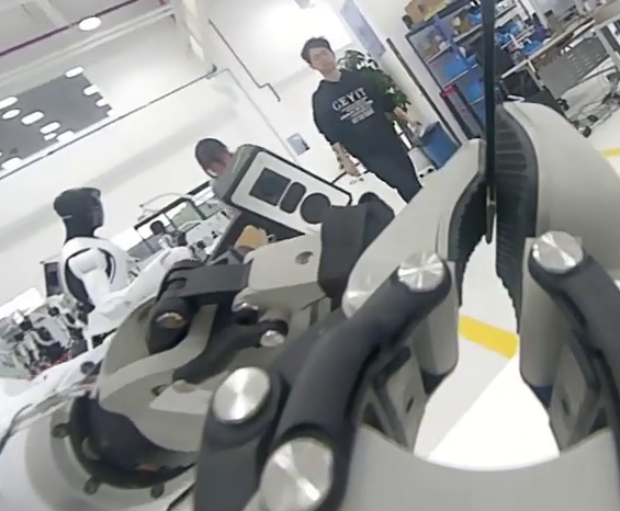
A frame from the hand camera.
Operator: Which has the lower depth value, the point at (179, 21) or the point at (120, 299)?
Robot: The point at (120, 299) is closest.
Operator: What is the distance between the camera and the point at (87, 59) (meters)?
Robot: Roughly 7.98 metres from the viewpoint.
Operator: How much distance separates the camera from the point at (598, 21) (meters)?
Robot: I'd estimate 3.30 metres.
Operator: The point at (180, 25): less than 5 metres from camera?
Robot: No.
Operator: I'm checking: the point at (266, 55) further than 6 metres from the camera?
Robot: Yes.
